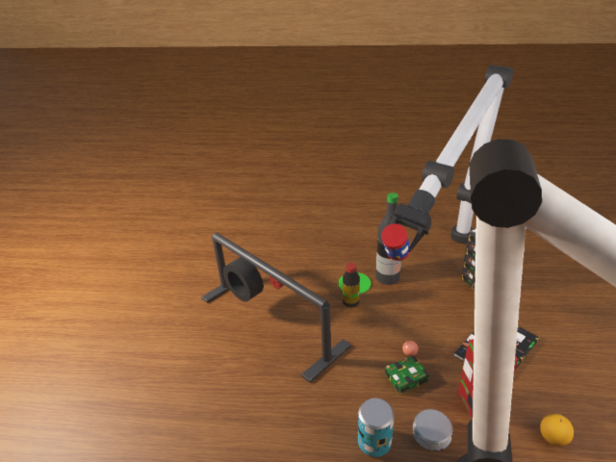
Query: How far back is the bottle near (350, 286) relative to the box near (406, 374), as seen by the camera (metres)? A rough figure will do. Just the number.
Result: 0.2
Query: At what distance from the camera does the can near (375, 426) appear (metres)? A rough figure will do. Just the number.
Result: 1.0
Query: How far is pixel (481, 308) from me, looking through this camera (metres)? A rough figure will do. Just the number.
Result: 0.7
Query: Calculate the distance from pixel (481, 308) to the bottle near (350, 286). (Unit: metres) A rough figure will do. Just the number.
Result: 0.7
Query: What distance is pixel (290, 311) from the camera at (metres)? A rough figure will do. Just the number.
Result: 1.4
Query: What's the distance from my viewpoint to pixel (391, 446) (metres)? A rough figure will do. Just the number.
Result: 1.0
Query: Need to know the nearer one: pixel (8, 157) or pixel (566, 172).
Result: pixel (566, 172)
